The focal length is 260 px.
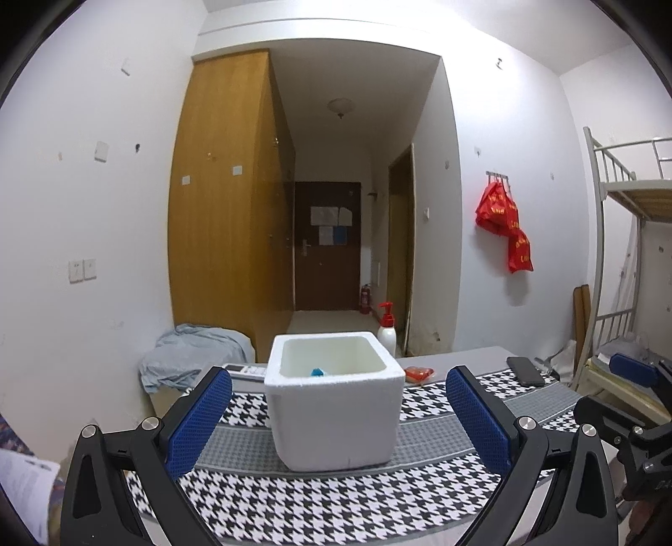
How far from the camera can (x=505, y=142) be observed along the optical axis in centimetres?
132.9

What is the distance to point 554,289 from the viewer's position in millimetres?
1561

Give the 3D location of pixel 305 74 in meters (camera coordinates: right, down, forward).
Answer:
(-0.276, -1.879, 1.626)

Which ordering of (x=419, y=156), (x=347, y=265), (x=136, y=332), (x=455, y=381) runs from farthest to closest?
(x=347, y=265), (x=419, y=156), (x=136, y=332), (x=455, y=381)

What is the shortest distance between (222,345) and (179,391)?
0.380 m

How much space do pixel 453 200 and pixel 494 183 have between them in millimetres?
314

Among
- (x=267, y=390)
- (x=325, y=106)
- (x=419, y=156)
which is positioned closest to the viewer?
(x=267, y=390)

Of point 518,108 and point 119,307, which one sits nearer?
point 119,307

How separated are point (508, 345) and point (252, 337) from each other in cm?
181.5

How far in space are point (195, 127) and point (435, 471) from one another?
6.552 ft

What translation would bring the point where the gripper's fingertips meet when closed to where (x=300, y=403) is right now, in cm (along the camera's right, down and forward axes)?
(-4.4, 9.9, 15.7)

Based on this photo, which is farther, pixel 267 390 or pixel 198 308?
pixel 198 308

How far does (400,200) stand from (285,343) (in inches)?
110.20

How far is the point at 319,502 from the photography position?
0.847ft

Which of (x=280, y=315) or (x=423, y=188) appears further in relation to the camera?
(x=280, y=315)

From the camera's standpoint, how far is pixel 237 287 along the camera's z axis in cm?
149.0

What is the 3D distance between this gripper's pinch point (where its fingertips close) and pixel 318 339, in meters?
0.322

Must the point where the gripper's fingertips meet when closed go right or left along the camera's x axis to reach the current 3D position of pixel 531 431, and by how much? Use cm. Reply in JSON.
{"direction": "right", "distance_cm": 6.1}

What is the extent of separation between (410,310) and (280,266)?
1403 mm

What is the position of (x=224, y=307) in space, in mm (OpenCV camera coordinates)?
(-712, 97, 1507)

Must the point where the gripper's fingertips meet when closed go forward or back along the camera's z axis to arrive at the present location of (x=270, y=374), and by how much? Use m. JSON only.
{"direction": "forward", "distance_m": 0.175}

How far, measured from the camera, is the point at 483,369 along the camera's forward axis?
612 mm

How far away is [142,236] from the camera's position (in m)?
1.106

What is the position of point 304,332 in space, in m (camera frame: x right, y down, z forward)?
(-0.416, 0.502, 3.191)

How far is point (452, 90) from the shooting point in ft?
4.076

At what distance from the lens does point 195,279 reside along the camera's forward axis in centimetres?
146.0

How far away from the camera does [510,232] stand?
134.3 centimetres
